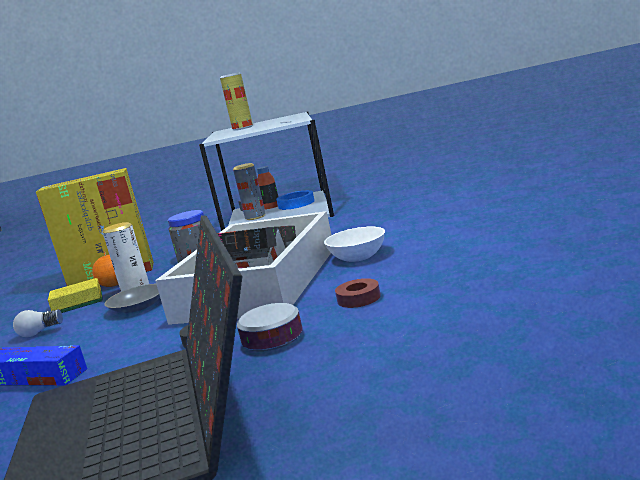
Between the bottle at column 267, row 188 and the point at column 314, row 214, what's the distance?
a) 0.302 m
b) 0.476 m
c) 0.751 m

b

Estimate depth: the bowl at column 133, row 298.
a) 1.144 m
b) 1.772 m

a

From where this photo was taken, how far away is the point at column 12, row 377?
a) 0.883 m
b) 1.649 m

a

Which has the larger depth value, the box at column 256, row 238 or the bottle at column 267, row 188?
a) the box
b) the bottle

b

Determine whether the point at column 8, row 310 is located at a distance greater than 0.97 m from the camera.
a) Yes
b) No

a

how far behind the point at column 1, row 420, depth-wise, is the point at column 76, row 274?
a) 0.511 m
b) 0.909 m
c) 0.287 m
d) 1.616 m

a

